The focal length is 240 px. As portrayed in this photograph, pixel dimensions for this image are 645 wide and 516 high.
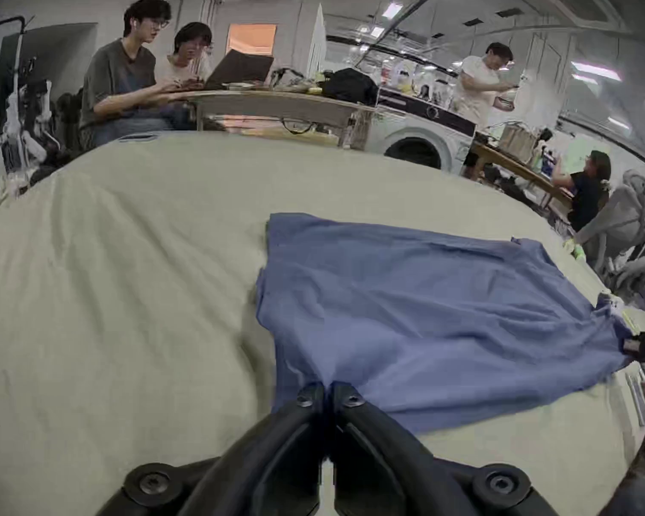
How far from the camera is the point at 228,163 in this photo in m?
0.51

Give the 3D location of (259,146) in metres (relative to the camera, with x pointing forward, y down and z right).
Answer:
(0.679, -0.340, -0.190)

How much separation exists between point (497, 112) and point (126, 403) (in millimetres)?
2553

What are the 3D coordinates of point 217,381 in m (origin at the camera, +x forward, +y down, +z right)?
(0.154, 0.090, -0.078)

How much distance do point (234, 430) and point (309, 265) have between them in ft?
0.54

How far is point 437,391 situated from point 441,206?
49.4 cm

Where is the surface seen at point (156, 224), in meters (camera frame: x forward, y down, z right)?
(0.282, -0.050, -0.226)

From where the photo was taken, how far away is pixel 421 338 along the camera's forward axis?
18.4 cm

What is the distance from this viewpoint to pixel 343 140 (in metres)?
1.20

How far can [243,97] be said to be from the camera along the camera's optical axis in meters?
0.86

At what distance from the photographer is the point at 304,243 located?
0.955ft

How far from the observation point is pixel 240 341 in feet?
0.60

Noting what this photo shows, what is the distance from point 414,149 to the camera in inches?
46.59

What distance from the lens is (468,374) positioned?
16.1 cm

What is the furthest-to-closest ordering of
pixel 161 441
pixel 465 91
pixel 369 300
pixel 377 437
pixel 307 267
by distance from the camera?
pixel 465 91 > pixel 307 267 > pixel 369 300 > pixel 161 441 > pixel 377 437

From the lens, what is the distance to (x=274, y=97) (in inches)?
33.54

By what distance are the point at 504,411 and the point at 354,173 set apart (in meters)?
0.57

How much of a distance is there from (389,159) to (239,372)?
0.89 meters

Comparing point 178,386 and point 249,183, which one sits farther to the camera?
point 249,183

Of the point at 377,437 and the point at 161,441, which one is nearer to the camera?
the point at 377,437

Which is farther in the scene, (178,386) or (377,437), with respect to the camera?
(178,386)

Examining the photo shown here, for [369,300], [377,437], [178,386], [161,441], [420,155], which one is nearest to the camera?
[377,437]

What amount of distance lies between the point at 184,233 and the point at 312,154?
1.670ft
